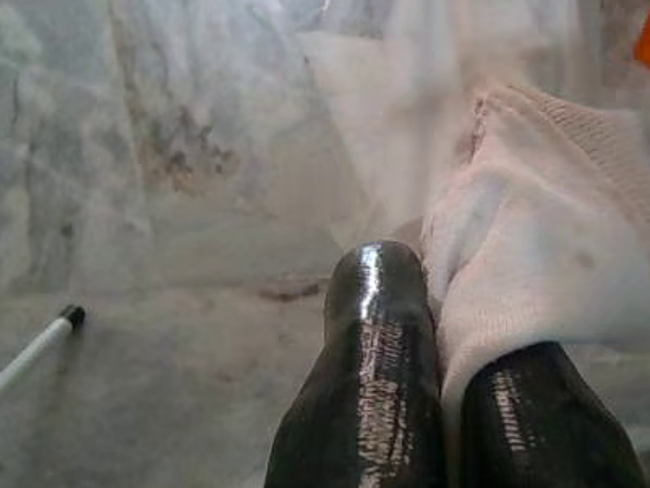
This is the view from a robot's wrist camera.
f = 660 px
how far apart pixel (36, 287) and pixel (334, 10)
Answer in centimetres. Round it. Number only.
63

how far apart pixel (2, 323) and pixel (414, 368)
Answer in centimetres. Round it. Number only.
93

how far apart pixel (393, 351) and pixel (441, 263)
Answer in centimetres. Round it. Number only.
2

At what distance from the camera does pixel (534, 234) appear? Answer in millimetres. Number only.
76

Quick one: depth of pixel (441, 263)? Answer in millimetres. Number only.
82

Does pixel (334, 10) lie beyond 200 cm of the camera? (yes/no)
No

